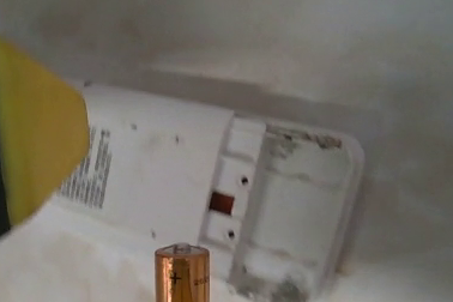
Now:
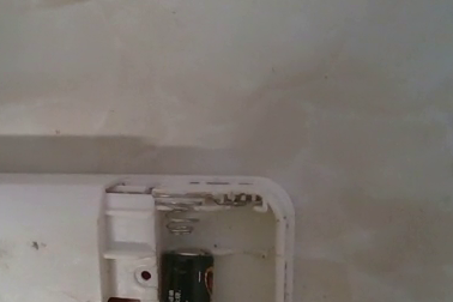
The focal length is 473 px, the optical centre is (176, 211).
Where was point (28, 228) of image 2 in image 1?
[173, 126]
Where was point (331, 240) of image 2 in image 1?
[388, 166]
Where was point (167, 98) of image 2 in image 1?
[283, 56]
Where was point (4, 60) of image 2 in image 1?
[173, 23]
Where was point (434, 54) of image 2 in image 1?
out of view
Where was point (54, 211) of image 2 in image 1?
[194, 115]
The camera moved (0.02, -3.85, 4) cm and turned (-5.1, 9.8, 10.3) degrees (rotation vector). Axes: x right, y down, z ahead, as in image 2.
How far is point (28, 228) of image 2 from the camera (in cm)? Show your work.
Same point in image 1: (173, 126)
Lens distortion: small
Corrected for the turn = (173, 126) rotated by (5.1, -9.8, -10.3) degrees = (71, 89)
Shift in y = 89 - 228 = -139 px
Pixels from centre = 89 - 211 = -122 px
Depth = (focal length × move down - pixels from centre × move ahead) / shift = (473 × (-3.85) - (-122) × 4) / (-139) = (-1821.05 - (-488)) / (-139) = -1333.05 / (-139) = 9.6 cm
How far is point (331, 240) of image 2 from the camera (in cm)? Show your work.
Same point in image 1: (388, 166)
Lens distortion: small
Corrected for the turn = (388, 166) rotated by (5.1, -9.8, -10.3) degrees = (285, 98)
Shift in y = 98 - 240 = -142 px
Pixels from centre = 98 - 211 = -113 px
Depth = (focal length × move down - pixels from centre × move ahead) / shift = (473 × (-3.85) - (-113) × 4) / (-142) = (-1821.05 - (-452)) / (-142) = -1369.05 / (-142) = 9.6 cm
